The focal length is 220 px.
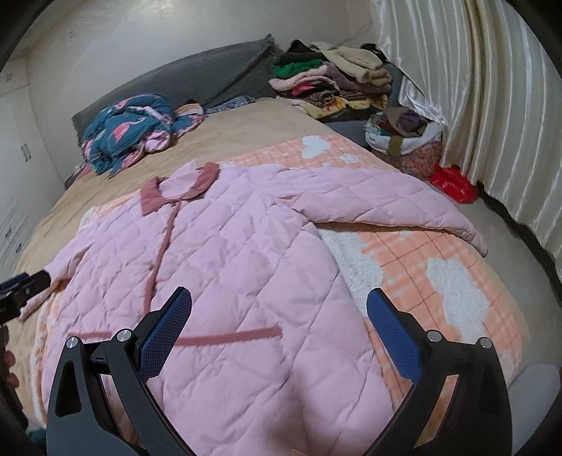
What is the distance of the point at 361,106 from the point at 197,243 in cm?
151.2

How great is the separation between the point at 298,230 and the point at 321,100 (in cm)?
133.9

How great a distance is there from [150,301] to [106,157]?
1.400 m

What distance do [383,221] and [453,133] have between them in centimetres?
117.6

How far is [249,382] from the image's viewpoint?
0.162 metres

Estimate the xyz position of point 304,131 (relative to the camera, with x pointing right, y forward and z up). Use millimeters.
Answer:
(91, 753, 380)

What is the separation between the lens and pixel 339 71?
1.171 meters

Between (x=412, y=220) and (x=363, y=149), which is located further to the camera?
(x=363, y=149)

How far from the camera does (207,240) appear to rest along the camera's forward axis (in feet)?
1.087

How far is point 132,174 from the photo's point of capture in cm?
78.5

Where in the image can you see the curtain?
[492, 105]

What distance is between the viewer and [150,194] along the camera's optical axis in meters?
0.474

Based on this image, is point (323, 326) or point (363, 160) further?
point (363, 160)

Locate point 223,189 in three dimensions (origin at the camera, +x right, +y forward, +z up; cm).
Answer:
(-12.4, 45.2, 9.1)

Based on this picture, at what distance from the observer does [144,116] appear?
0.955 m

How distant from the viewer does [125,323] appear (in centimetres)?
21.9

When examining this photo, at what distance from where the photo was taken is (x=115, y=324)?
218mm

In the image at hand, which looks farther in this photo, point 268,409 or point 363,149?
point 363,149
